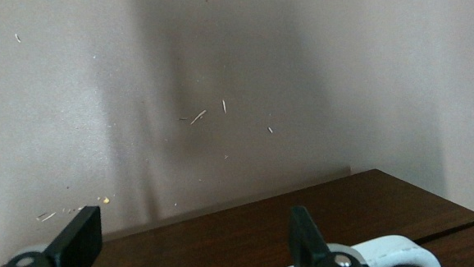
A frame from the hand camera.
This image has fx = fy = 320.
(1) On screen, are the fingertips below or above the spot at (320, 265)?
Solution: above
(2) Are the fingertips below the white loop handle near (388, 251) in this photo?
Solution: no
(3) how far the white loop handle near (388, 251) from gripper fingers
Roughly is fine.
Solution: 10 cm
